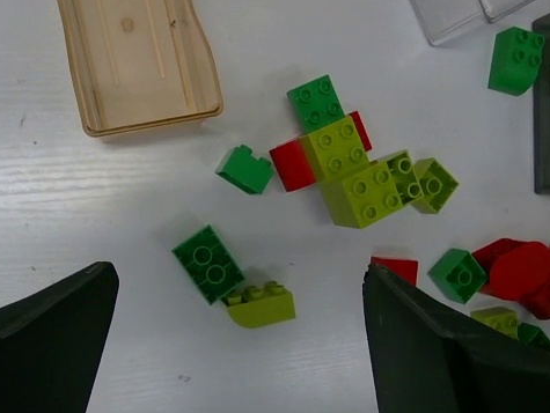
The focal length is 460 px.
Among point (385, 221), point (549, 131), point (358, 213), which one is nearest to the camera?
point (358, 213)

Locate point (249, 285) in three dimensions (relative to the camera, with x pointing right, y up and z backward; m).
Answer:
(-0.019, -0.060, -0.341)

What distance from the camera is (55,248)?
29.9cm

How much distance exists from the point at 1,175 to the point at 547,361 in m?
0.314

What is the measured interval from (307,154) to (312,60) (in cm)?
9.5

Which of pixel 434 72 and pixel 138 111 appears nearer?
pixel 138 111

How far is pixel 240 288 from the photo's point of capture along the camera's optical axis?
33.6 centimetres

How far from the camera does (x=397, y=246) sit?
1.241 feet

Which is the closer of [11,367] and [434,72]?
[11,367]

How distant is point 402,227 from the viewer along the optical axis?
0.379 m

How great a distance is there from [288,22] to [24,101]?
0.196 meters

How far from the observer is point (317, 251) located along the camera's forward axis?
1.172 feet

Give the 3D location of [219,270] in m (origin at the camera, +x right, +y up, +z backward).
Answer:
(-0.039, -0.044, -0.314)

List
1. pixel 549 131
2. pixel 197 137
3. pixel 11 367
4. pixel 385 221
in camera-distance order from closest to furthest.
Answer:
pixel 11 367
pixel 197 137
pixel 385 221
pixel 549 131

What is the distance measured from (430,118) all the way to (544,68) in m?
0.116

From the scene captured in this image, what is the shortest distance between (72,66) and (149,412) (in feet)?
0.812

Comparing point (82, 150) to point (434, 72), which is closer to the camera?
point (82, 150)

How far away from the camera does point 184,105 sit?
1.062 feet

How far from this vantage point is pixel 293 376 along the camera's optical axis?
0.353m

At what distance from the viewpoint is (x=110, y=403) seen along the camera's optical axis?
1.023 feet

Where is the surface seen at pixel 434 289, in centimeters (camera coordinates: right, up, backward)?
(13.5, -7.1, -39.0)

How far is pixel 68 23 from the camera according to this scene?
294 mm

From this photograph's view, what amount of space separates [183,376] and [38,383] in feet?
0.814
